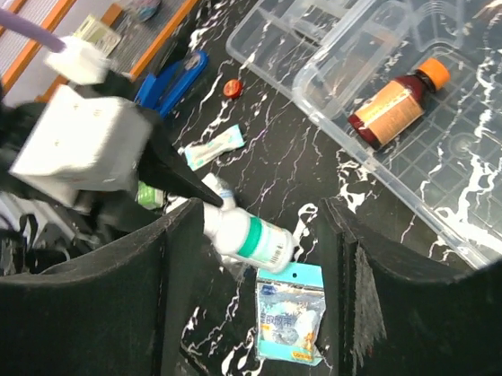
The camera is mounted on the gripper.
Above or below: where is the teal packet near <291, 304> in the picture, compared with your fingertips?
Below
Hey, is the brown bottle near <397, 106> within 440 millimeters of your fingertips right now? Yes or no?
Yes
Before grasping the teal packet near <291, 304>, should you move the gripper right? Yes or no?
Yes
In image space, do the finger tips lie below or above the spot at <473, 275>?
Above
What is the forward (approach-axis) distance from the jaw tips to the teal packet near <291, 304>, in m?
0.031 meters
